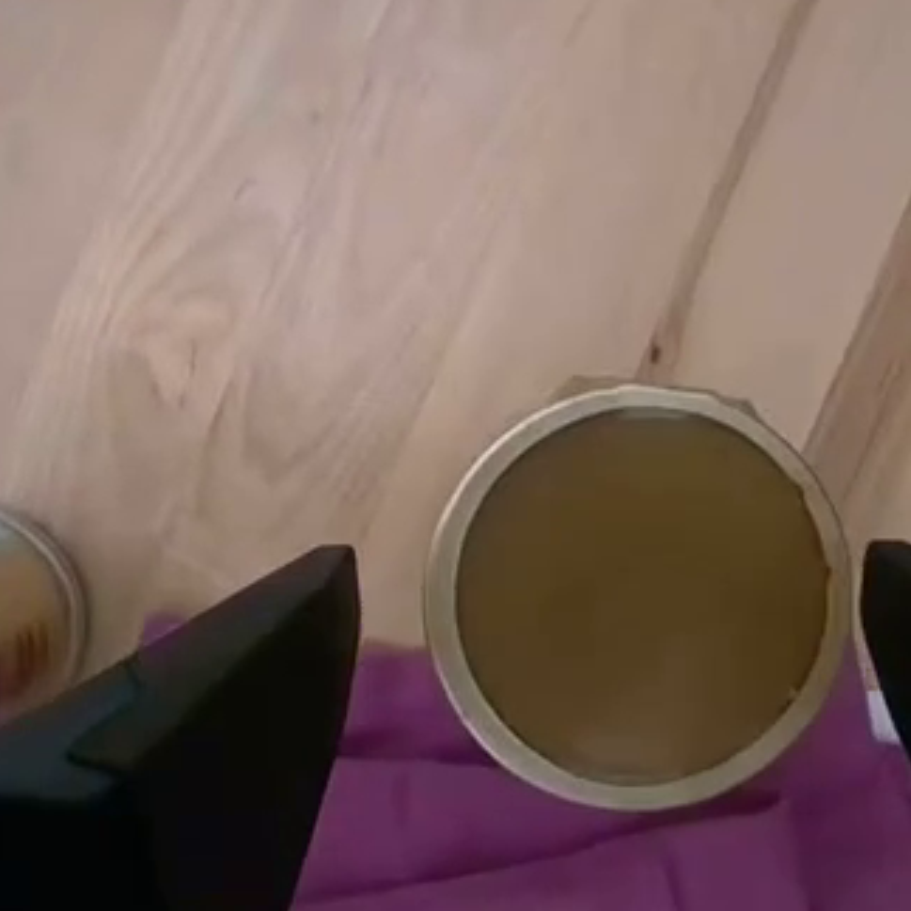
(1) how far forward must the claw go to be level with the purple cloth @ x=421, y=830
Solution: 69 millimeters
(2) Which direction, left or right, aligns the end effector with the purple cloth @ x=421, y=830?
Solution: Left
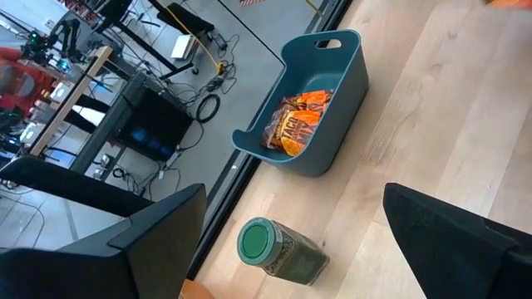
(3) how far forward must the claw go to be level with the dark-green jar
Solution: 106 millimeters
